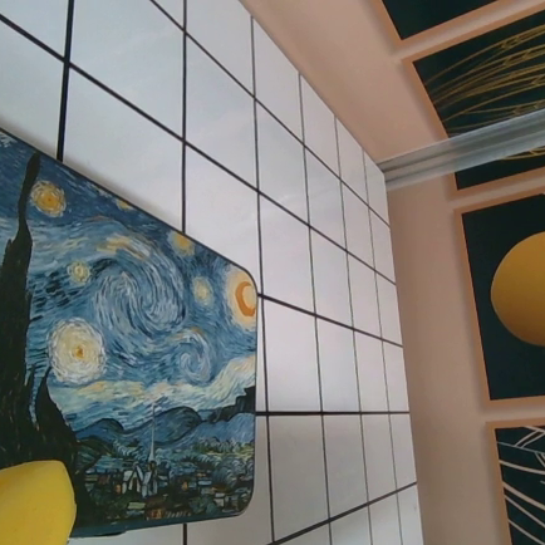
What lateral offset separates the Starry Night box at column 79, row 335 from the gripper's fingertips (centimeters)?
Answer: Left: 8 centimeters
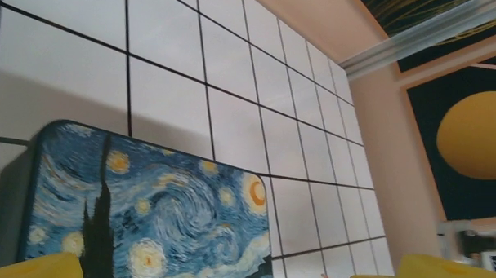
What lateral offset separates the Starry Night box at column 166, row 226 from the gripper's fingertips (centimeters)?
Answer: Left: 4 centimeters
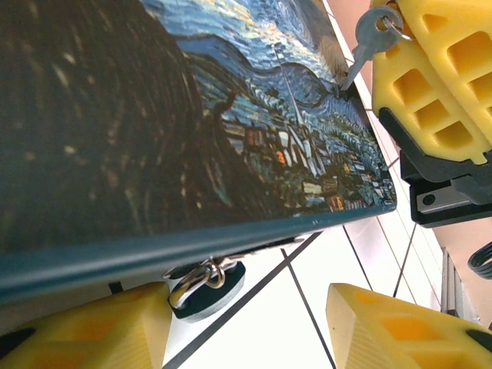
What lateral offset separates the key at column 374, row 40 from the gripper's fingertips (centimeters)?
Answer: Right: 4 centimeters
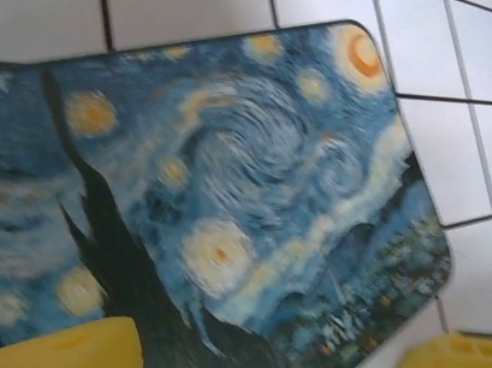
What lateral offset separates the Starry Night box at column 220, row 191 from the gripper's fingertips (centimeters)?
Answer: Left: 3 centimeters
